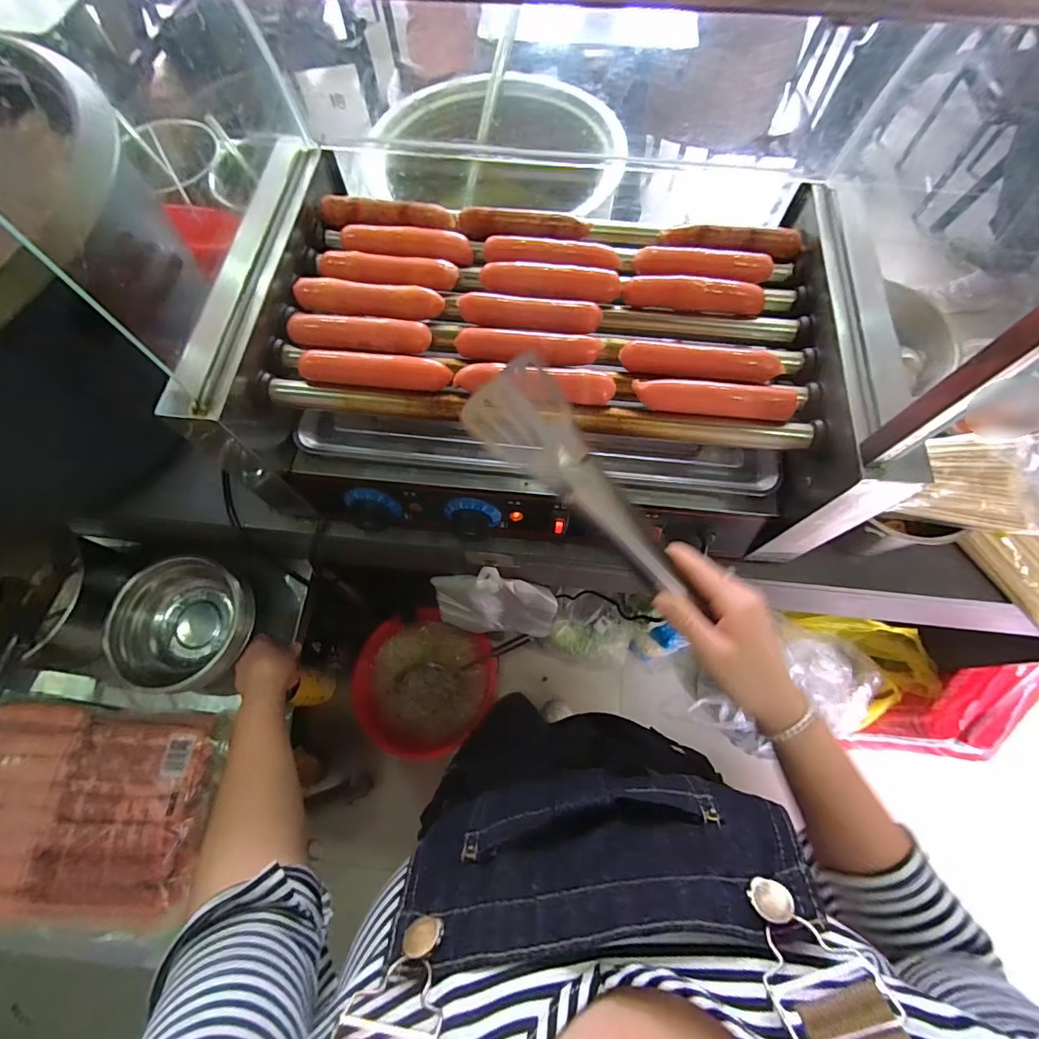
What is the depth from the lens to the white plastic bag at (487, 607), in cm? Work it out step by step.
Edge pixels: (435, 593), (558, 607)
True size across the view: about 18.3 cm
Size in the image = sqrt((558 - 435)^2 + (607 - 593)^2) = 124 px
Focal length: about 470 px
Depth = focal length * true size / size in the image = 470 * 18.3 / 124 = 69.4 cm
